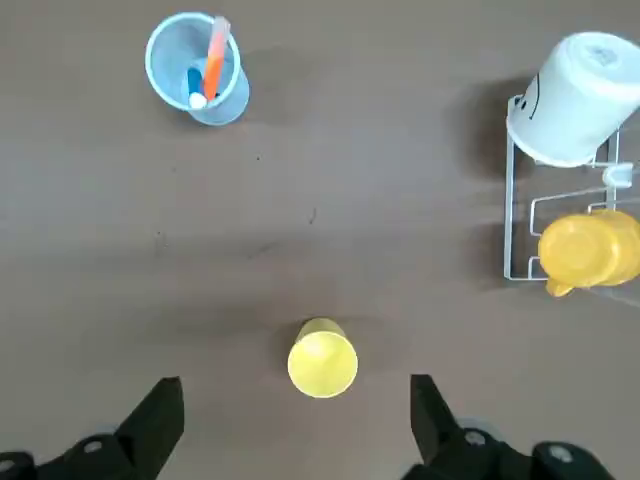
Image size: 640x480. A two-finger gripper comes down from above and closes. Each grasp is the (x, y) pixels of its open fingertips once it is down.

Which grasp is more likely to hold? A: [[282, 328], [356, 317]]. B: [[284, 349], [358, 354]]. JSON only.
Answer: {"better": "B", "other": "slips"}

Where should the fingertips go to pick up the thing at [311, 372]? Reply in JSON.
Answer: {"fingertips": [[284, 351], [359, 347]]}

